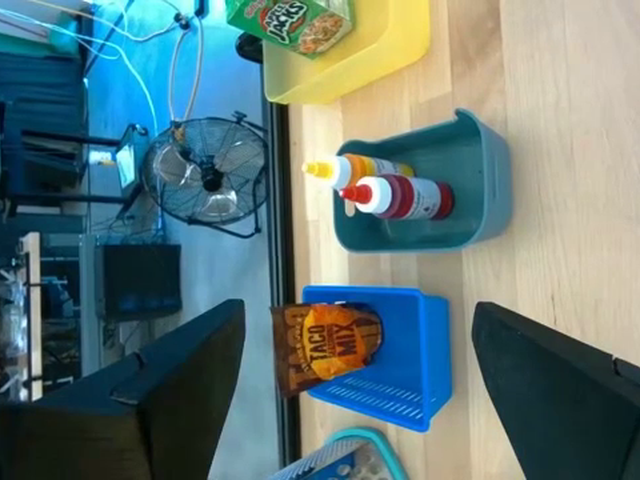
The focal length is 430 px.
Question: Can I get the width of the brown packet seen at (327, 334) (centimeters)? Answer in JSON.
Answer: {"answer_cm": 7.0}

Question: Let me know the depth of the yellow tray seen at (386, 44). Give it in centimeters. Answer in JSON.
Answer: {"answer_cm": 37.3}

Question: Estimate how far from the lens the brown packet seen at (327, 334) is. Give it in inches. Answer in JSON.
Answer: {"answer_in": 16.0}

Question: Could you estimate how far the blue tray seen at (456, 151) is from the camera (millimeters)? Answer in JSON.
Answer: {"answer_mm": 375}

